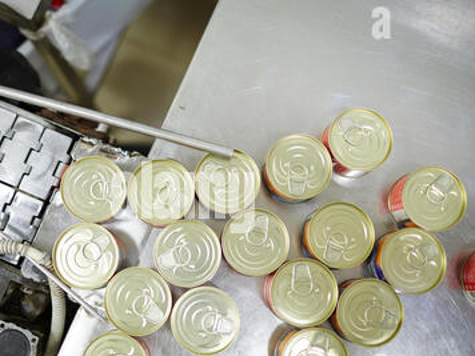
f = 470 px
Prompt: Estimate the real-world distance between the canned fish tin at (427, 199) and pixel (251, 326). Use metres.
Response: about 0.244 metres

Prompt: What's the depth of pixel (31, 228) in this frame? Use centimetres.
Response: about 54.8 centimetres

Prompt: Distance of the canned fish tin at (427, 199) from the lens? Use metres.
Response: about 0.528 metres

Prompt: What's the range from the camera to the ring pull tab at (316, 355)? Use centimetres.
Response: about 50.2 centimetres

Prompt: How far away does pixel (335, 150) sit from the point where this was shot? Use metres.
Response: about 0.526 metres

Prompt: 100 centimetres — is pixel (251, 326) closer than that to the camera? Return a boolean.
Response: true

